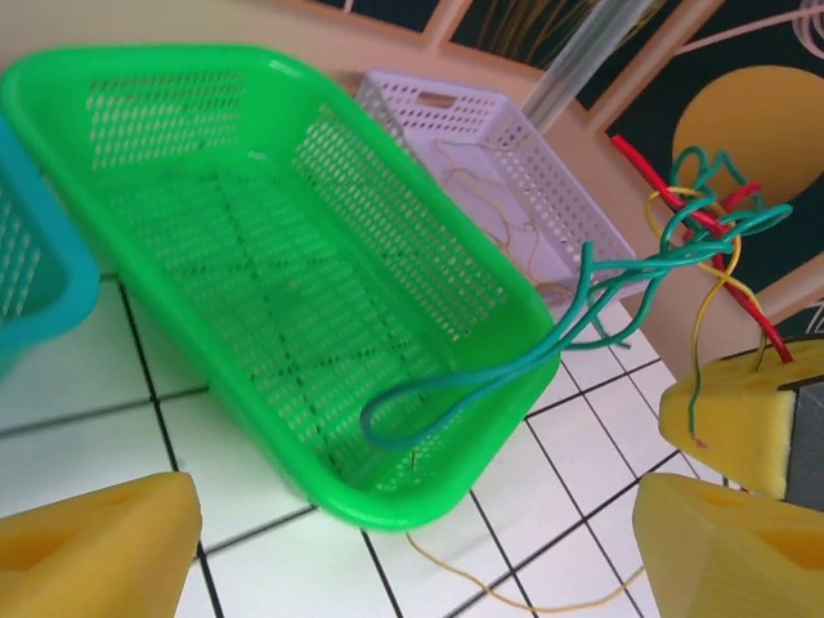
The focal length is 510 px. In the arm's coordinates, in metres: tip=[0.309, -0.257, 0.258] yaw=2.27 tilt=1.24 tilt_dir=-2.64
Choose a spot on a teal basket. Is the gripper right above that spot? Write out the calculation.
Teal basket: at (49, 280)
Spot straight below the gripper: below the picture
Error right in the picture ≈ -0.116 m
Error up in the picture ≈ 0.138 m
Picture right, in the arm's axes = (cos(yaw), sin(yaw)) = (cos(2.27), sin(2.27)) = (-0.644, 0.765)
Picture up, in the arm's axes = (-sin(yaw), cos(yaw)) = (-0.765, -0.644)
Move = error right × picture right + error up × picture up = -0.116 × (-0.644, 0.765) + 0.138 × (-0.765, -0.644) = (-0.031, -0.178) m
Target = tip + move = (0.309, -0.257) + (-0.031, -0.178) = (0.278, -0.435) m
Length of the move = √((-0.031)² + (-0.178)²) = 0.181 m
Lined up (within 0.02 m)? 0.181 ≥ 0.02, so no
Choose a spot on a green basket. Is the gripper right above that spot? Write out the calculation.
Green basket: at (313, 271)
Spot straight below the gripper: below the picture
Error right in the picture ≈ 0.031 m
Error up in the picture ≈ 0.290 m
Picture right, in the arm's axes = (cos(yaw), sin(yaw)) = (cos(2.27), sin(2.27)) = (-0.644, 0.765)
Picture up, in the arm's axes = (-sin(yaw), cos(yaw)) = (-0.765, -0.644)
Move = error right × picture right + error up × picture up = 0.031 × (-0.644, 0.765) + 0.290 × (-0.765, -0.644) = (-0.242, -0.163) m
Target = tip + move = (0.309, -0.257) + (-0.242, -0.163) = (0.067, -0.420) m
Length of the move = √((-0.242)² + (-0.163)²) = 0.292 m
Lined up (within 0.02 m)? 0.292 ≥ 0.02, so no
